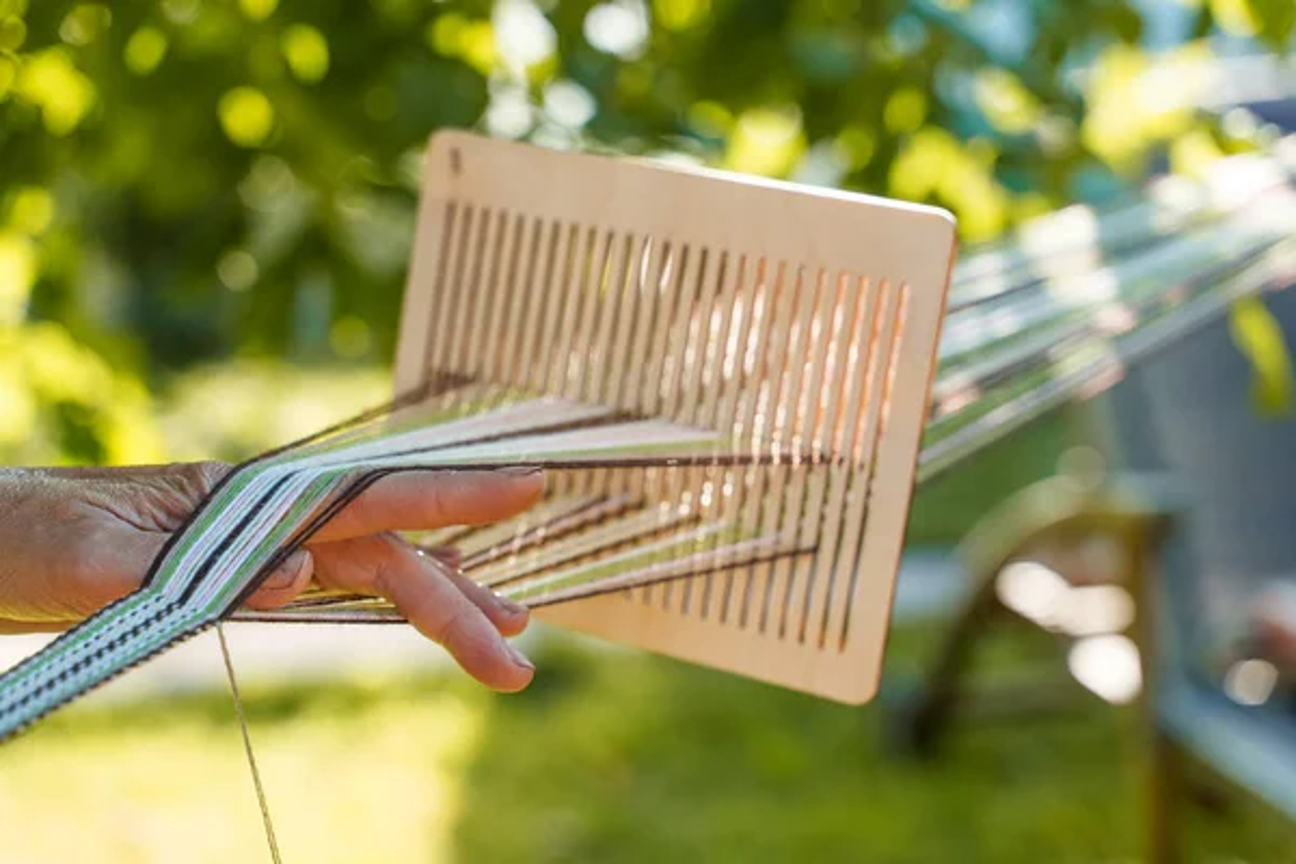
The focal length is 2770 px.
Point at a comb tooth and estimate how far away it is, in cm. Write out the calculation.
Pixel: (834, 443)
Edge pixels: (813, 642), (860, 279)
Span in pixels = √((860 - 813)² + (642 - 279)²) = 366 px
Real span ≈ 10.9 cm
Distance = focal length · real span / span in pixels = 2770 · 10.9 / 366 = 82.5 cm
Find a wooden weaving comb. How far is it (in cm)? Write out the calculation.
Pixel: (705, 359)
Edge pixels: (439, 139), (886, 625)
Span in pixels = √((886 - 439)² + (625 - 139)²) = 660 px
Real span ≈ 20.2 cm
Distance = focal length · real span / span in pixels = 2770 · 20.2 / 660 = 84.8 cm
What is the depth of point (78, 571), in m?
0.705
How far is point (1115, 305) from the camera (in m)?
1.006
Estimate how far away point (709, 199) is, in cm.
84.7
